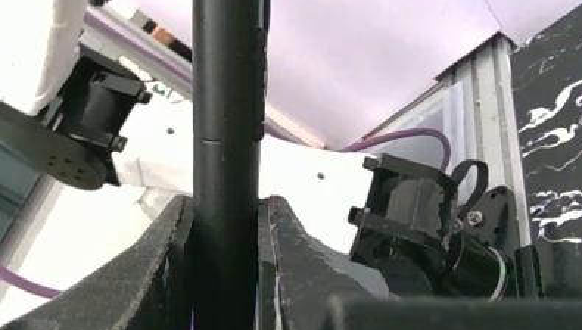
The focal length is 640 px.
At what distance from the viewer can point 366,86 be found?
0.81 m

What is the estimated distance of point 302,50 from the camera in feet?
2.59

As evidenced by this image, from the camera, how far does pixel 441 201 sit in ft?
1.56

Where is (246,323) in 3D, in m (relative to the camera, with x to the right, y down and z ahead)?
(-0.009, 0.032, 0.130)

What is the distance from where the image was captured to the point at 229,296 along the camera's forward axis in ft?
0.42

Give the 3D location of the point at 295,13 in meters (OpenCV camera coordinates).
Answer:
(0.004, -0.179, 0.749)

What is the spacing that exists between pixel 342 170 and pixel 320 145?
0.42m

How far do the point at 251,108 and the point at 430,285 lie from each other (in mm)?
391

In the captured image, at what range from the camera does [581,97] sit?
58.2 centimetres

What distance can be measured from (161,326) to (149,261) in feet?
0.05

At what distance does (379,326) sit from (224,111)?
0.09 meters

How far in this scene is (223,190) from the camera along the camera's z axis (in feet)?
0.40

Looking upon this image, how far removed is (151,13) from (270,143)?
1.236 ft

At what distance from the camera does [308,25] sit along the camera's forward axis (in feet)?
2.49

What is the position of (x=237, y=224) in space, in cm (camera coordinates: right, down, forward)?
(-1.0, 1.1, 12.5)

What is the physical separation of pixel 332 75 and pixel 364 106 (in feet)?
0.21

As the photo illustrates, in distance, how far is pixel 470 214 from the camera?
596 millimetres

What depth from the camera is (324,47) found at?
779mm
